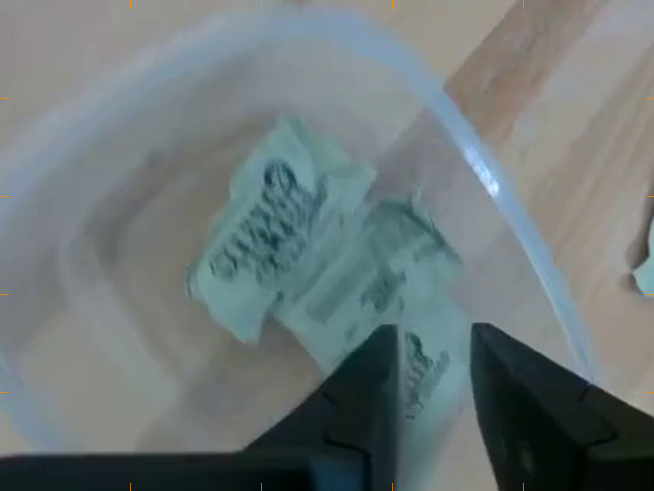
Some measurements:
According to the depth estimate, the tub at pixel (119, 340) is 0.13 m from the camera.
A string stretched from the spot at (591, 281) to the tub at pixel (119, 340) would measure 0.15 m.
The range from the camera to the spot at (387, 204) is 0.14 m.
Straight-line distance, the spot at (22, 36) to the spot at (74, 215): 0.04 m.
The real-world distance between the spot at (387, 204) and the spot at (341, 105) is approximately 0.03 m.
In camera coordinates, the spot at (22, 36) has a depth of 0.12 m.
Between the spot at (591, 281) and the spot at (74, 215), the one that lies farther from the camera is the spot at (591, 281).
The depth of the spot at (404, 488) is 0.16 m.
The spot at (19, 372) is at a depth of 0.13 m.
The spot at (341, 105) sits 0.13 m from the camera.
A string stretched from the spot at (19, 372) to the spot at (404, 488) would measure 0.11 m.
